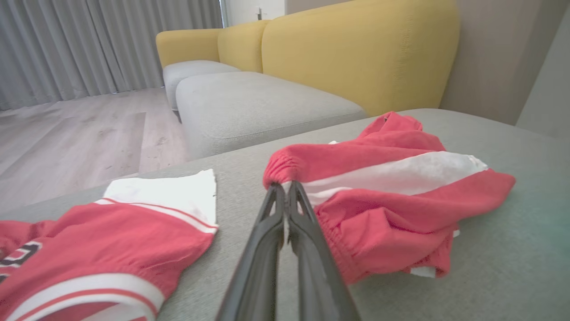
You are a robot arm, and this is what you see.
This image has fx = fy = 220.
Pixel (425, 244) to pixel (424, 305), how far?
a. 1.7 cm
b. 6.3 cm
c. 0.9 cm
d. 3.3 cm
-> b
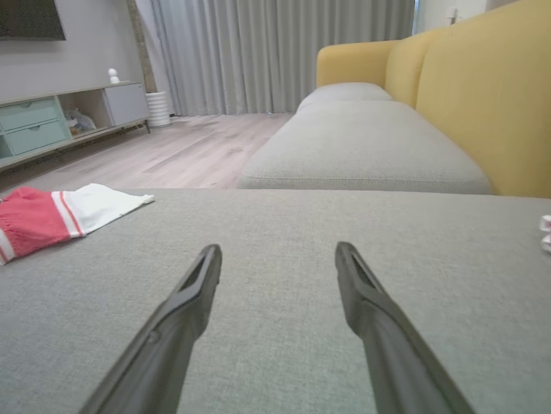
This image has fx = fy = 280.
Pixel (516, 272) to pixel (333, 160), how far?
a. 45.1 cm
b. 8.2 cm
c. 14.5 cm
d. 25.6 cm
-> a
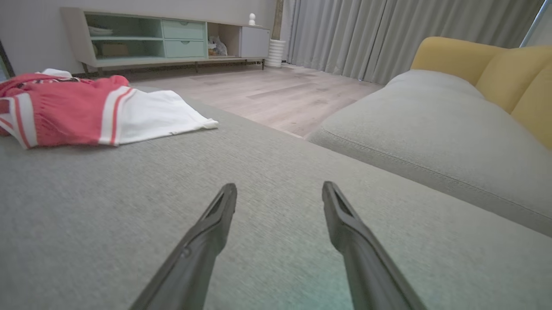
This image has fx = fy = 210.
Pixel (344, 15) to pixel (77, 84), how far?
a. 673.8 cm
b. 371.2 cm
-> b
